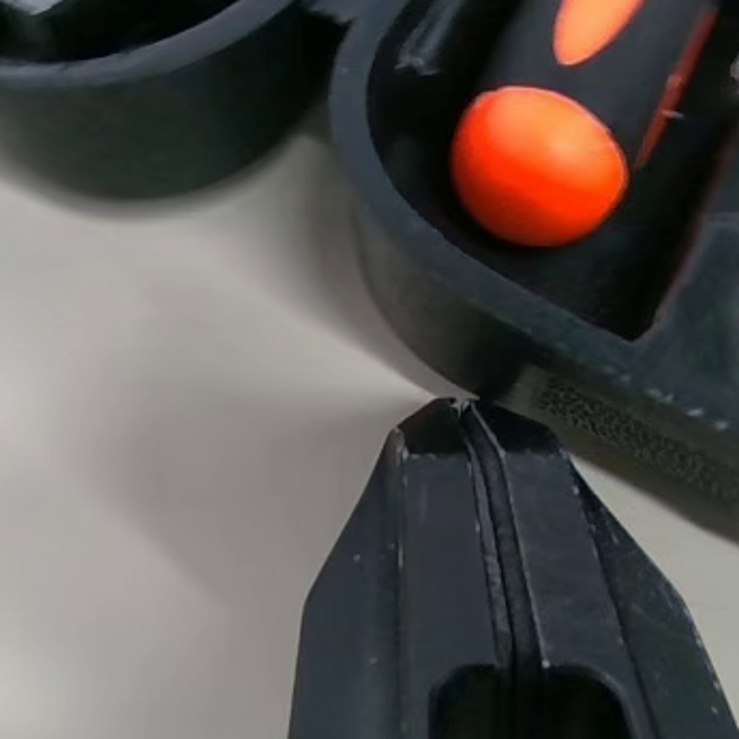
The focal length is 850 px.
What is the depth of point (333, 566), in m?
0.069
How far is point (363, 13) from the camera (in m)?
0.097
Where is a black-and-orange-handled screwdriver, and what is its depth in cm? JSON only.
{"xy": [596, 52], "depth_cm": 10.1}
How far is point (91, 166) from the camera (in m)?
0.110
